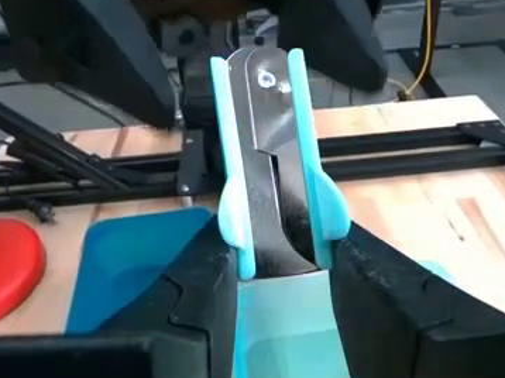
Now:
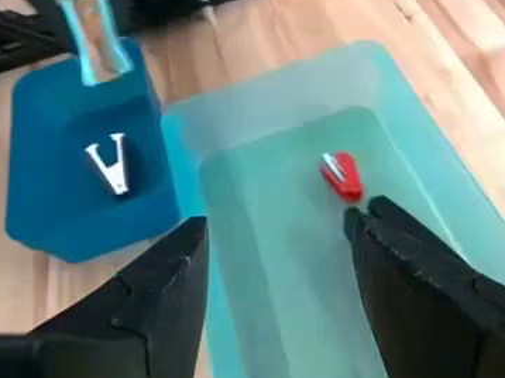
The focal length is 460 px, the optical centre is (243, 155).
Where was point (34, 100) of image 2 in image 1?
[103, 244]
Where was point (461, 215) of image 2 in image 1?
out of view
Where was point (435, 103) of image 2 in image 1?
hidden
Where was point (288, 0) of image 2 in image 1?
[347, 197]
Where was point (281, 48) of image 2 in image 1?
hidden
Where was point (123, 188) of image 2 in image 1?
hidden
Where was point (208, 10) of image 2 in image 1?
hidden
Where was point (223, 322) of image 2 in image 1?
out of view
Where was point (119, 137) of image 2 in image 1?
hidden
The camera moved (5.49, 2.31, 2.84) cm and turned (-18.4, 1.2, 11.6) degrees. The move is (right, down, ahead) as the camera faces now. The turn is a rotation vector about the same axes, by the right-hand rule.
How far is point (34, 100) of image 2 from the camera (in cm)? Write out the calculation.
In image 1: (103, 244)
Lens distortion: small
With the camera's turn undone = (103, 244) rotated by (18.4, -1.2, -11.6) degrees = (101, 123)
Shift in x = 101 - 34 = 67 px
Pixels from centre = 101 - 243 = -142 px
Depth = (focal length · move right - pixels from centre · move ahead) / shift = (460 · 5.49 - (-142) · 2.84) / 67 = (2525.4 - (-403.28)) / 67 = 2928.68 / 67 = 43.7 cm
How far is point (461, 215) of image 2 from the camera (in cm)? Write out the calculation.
In image 1: out of view, so can't triangulate
Depth ≈ 31.7 cm
